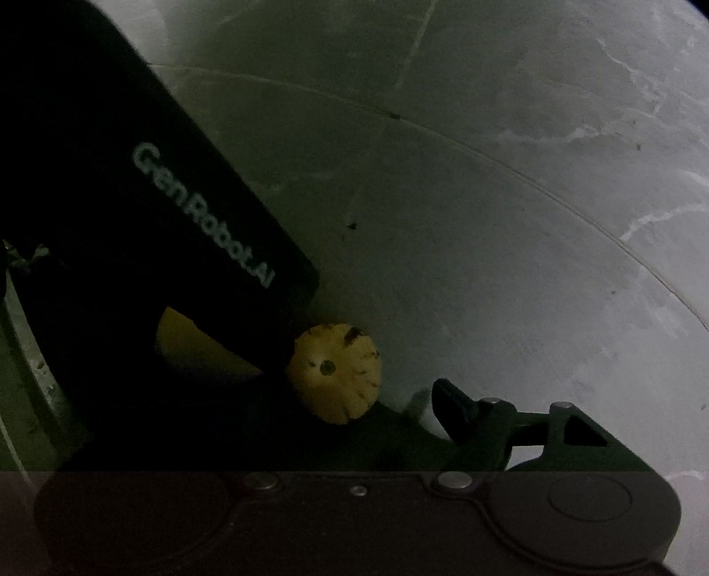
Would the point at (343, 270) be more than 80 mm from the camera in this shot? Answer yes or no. Yes
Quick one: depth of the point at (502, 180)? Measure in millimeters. 134 mm
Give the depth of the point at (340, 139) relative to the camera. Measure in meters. 0.158 m
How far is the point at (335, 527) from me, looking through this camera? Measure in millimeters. 43 mm
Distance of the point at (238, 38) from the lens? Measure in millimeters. 149 mm
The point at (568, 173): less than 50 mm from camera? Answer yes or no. No
